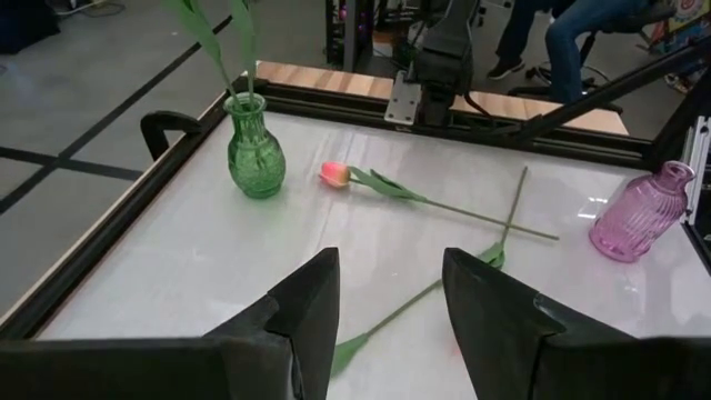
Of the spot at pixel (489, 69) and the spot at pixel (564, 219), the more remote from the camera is the spot at pixel (489, 69).
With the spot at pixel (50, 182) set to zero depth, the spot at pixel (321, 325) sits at -162.4 centimeters.
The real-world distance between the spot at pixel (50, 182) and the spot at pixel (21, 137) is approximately 51.1 centimeters.
